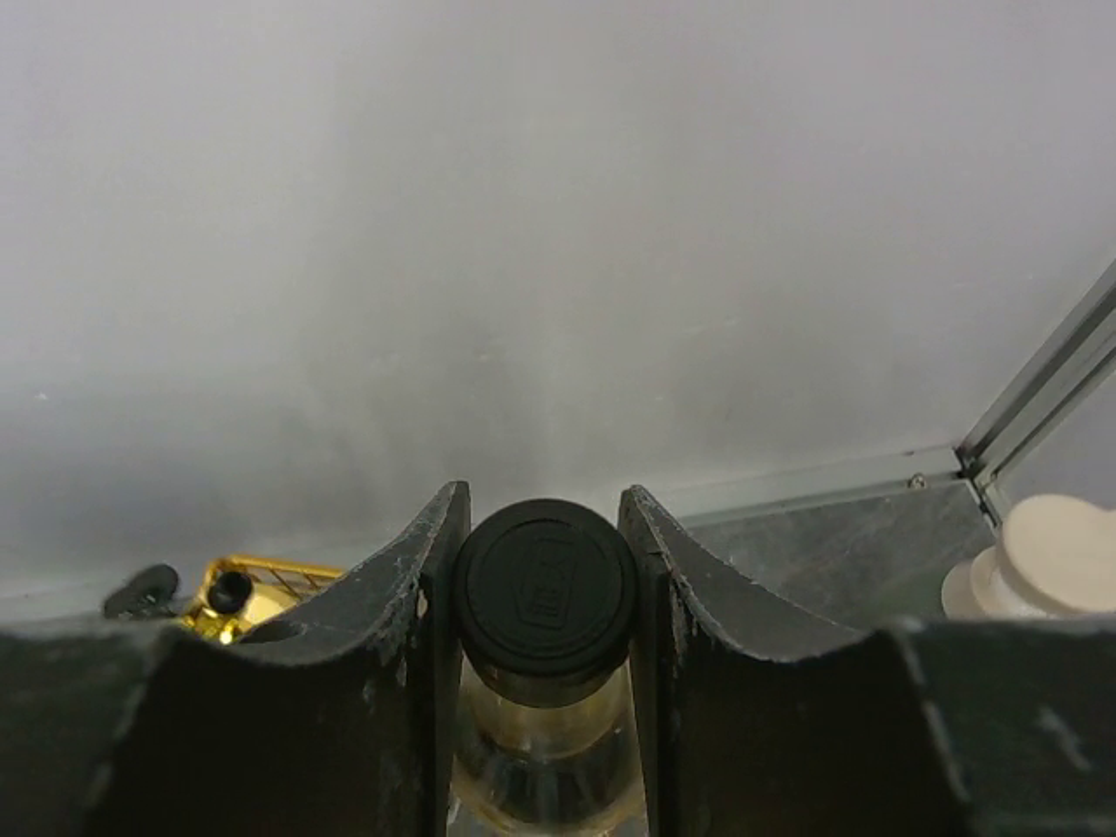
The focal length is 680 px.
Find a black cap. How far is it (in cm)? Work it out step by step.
Pixel: (544, 574)
Endpoints: (544, 499), (544, 705)
Size in the image = 705 - 499 = 206 px
Real size ~ 3.5 cm
Distance from the camera = focal length * real size / size in the image = 680 * 3.5 / 206 = 11.6 cm
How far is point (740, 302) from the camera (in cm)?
36.5
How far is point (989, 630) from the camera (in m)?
0.034
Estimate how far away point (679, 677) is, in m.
0.083
